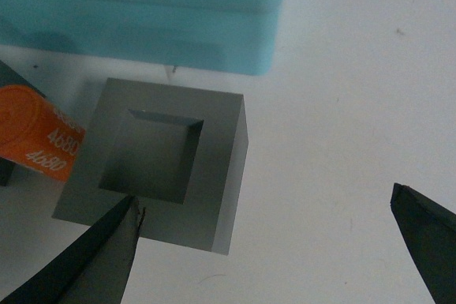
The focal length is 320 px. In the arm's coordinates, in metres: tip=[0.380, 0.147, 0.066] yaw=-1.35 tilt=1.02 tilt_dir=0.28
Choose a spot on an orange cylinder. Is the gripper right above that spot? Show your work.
Orange cylinder: pixel (19, 126)
Where the gripper would land: (257, 252)
Error right in the image ~ -0.137 m
Error up in the image ~ 0.058 m
Image right, in the arm's axes = (cos(yaw), sin(yaw)) = (cos(-1.35), sin(-1.35)) = (0.219, -0.976)
Image up, in the arm's axes = (-sin(yaw), cos(yaw)) = (0.976, 0.219)
Move = error right * image right + error up * image up = -0.137 * (0.219, -0.976) + 0.058 * (0.976, 0.219) = (0.027, 0.146) m
New position = tip + move = (0.380, 0.147) + (0.027, 0.146) = (0.407, 0.293) m
Length of the move = sqrt(0.027**2 + 0.146**2) = 0.148 m
Lined up (within 0.02 m)? 0.148 >= 0.02, so no
